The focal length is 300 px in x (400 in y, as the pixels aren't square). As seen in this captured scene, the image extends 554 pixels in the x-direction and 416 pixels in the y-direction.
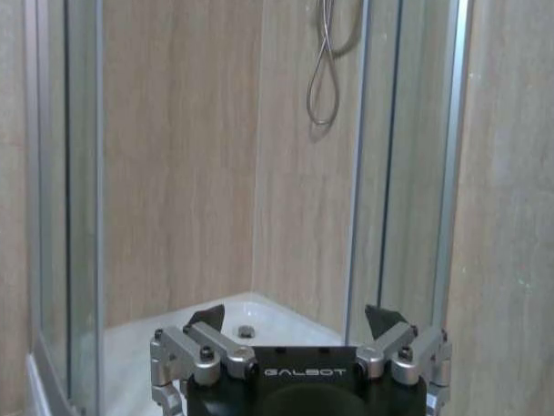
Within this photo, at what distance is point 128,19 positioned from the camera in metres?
1.02

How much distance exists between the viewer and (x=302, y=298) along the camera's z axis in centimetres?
124.4

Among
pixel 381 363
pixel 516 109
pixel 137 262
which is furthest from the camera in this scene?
pixel 137 262

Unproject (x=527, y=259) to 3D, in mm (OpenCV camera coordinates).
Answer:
(644, 100, 747)

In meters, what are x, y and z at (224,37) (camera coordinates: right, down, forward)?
(-0.228, -0.551, 1.288)

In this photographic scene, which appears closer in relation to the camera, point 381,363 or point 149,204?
point 381,363

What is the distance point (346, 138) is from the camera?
1.12 metres

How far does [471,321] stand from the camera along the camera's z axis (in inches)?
32.58

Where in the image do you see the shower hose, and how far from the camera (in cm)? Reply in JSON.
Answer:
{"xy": [326, 65], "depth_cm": 118.6}

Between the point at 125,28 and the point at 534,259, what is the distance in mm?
1329

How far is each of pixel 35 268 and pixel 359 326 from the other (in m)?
0.91

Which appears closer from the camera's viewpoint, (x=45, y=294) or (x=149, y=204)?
(x=45, y=294)

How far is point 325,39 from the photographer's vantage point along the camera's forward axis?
1.18m

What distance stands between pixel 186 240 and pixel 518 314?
1120mm

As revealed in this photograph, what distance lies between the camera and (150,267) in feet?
3.72

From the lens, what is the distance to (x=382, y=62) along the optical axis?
0.58 m

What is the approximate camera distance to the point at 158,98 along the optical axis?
1.11 meters

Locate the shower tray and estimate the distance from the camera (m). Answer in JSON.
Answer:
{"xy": [259, 325], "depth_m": 1.258}

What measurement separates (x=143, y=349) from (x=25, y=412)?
315 millimetres
